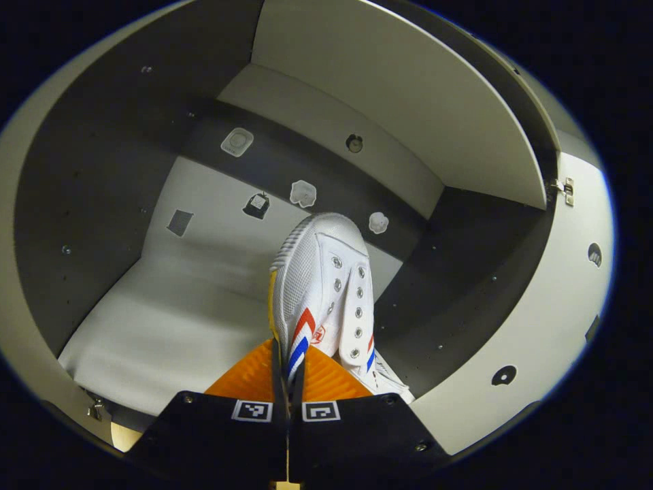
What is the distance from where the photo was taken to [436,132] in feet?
1.04

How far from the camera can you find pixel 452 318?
33.6cm

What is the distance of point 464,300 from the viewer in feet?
1.06

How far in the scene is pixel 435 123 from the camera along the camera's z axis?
0.963ft

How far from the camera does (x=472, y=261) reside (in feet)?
1.10

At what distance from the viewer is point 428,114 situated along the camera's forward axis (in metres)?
0.28

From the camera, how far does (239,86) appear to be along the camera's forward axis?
0.901 ft

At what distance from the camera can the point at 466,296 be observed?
32.0cm

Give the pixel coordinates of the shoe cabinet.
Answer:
[79, 204]

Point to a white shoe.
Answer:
[322, 292]

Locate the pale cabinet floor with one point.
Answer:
[174, 320]
